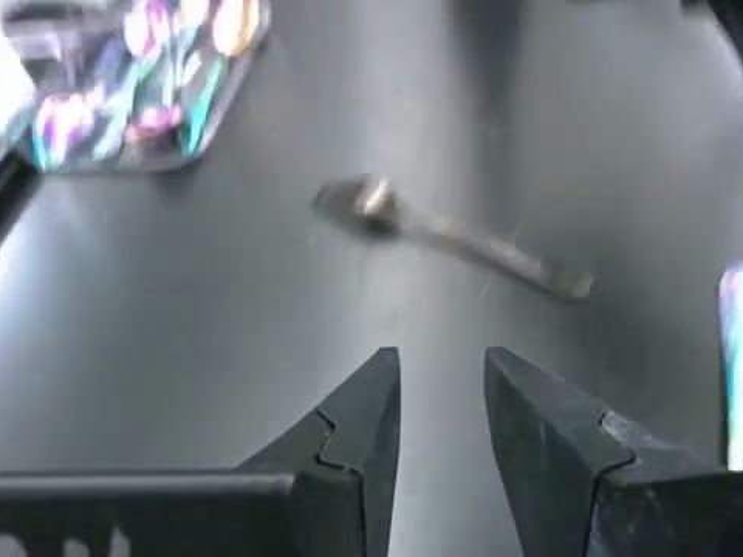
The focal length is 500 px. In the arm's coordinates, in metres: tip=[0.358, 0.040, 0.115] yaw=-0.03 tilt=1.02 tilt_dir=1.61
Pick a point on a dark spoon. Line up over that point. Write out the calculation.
Dark spoon: pixel (448, 237)
Going straight down, the gripper lands at: (455, 512)
Error right in the image ≈ 0.007 m
Error up in the image ≈ 0.146 m
Image right, in the arm's axes = (cos(yaw), sin(yaw)) = (cos(-0.03), sin(-0.03)) = (1.000, -0.030)
Image up, in the arm's axes = (-sin(yaw), cos(yaw)) = (0.030, 1.000)
Move = error right · image right + error up · image up = 0.007 · (1.000, -0.030) + 0.146 · (0.030, 1.000) = (0.011, 0.146) m
Target = tip + move = (0.358, 0.040) + (0.011, 0.146) = (0.369, 0.186) m
Distance to move = √(0.011² + 0.146²) = 0.146 m
Lined up to begin with (within 0.02 m)? 0.146 ≥ 0.02, so no
